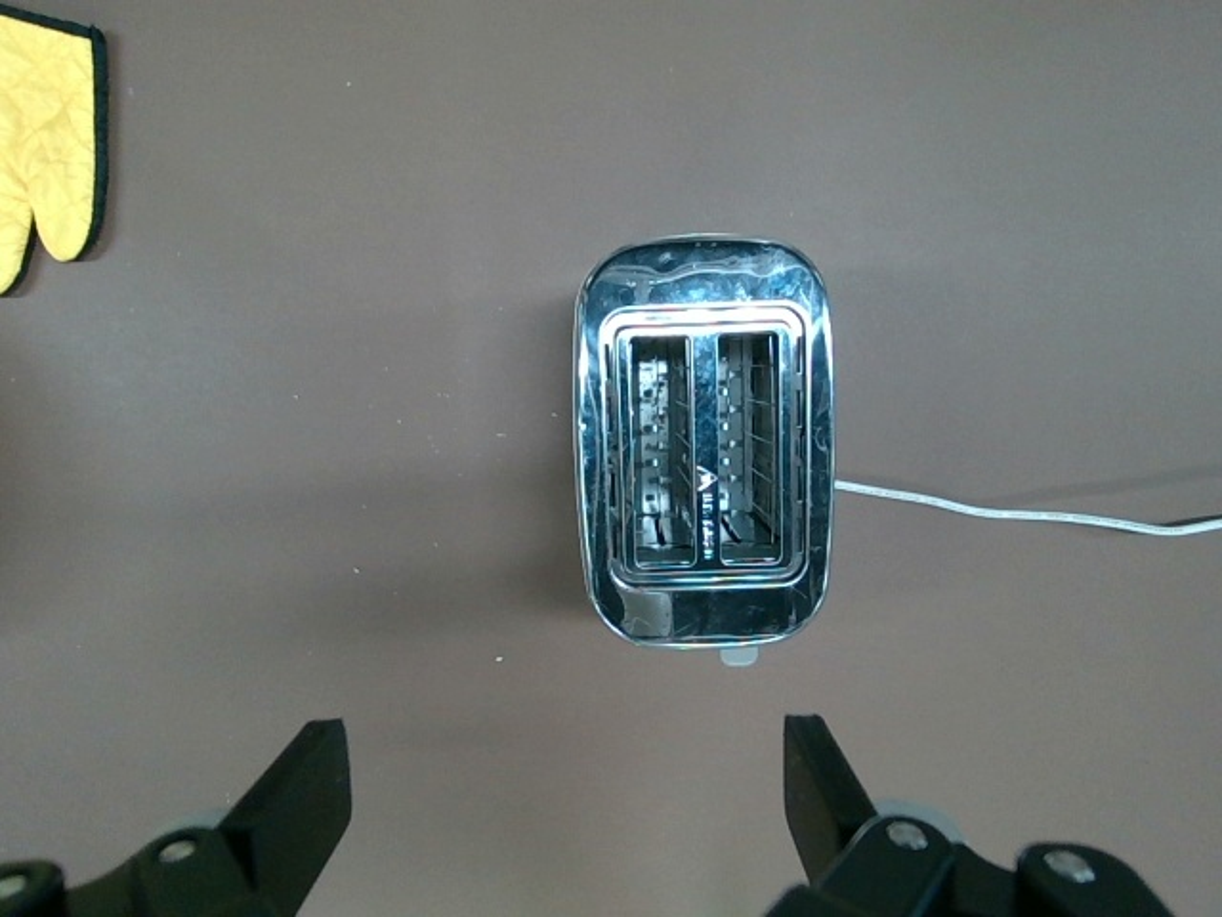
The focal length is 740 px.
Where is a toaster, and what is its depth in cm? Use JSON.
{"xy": [703, 463], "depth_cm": 44.4}
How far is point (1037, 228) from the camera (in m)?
0.59
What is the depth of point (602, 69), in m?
0.59
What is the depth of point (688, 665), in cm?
64.0
